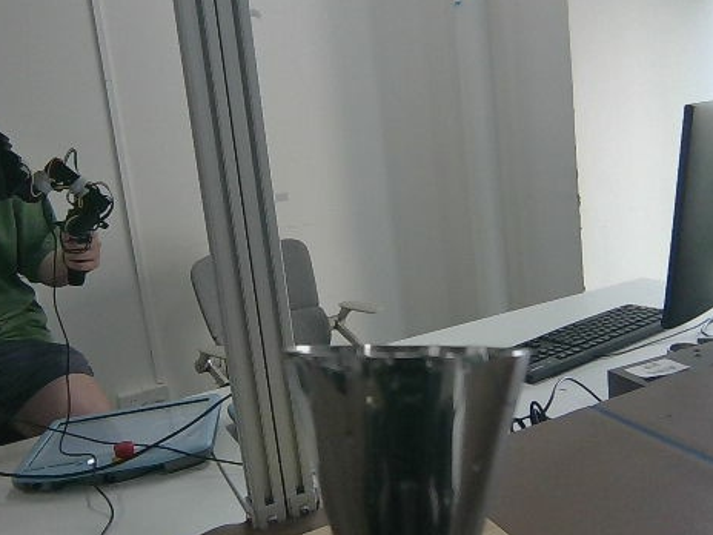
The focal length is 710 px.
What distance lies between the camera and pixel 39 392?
1460mm

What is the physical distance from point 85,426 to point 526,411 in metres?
0.727

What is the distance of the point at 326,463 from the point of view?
0.117 metres

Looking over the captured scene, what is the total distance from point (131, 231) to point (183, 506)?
66.29 inches

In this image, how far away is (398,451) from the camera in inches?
4.34

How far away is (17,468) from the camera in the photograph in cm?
113.9

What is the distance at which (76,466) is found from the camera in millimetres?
1059

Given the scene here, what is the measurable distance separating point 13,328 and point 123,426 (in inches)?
22.99

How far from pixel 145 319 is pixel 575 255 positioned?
1540mm

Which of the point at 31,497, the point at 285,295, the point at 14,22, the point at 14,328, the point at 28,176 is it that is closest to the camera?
the point at 285,295

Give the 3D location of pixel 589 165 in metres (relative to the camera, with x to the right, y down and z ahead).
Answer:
(0.801, -0.352, 2.458)

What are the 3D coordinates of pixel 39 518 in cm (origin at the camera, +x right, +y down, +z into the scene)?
(-43.3, 34.3, 97.7)

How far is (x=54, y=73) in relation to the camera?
2.301 meters

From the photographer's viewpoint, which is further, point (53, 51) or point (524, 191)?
point (524, 191)

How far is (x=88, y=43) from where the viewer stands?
7.659 feet

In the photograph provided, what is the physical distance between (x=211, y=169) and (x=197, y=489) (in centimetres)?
55.8

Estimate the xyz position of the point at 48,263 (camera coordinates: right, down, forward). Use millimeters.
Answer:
(-705, -9, 1633)

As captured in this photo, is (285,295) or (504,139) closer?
(285,295)

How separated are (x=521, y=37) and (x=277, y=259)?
214.8 cm

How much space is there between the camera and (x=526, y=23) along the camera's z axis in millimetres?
2502

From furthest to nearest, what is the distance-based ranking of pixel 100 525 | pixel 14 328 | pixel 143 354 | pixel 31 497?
pixel 143 354 > pixel 14 328 > pixel 31 497 > pixel 100 525

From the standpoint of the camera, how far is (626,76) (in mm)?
2481

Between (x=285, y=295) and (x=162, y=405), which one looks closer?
(x=285, y=295)
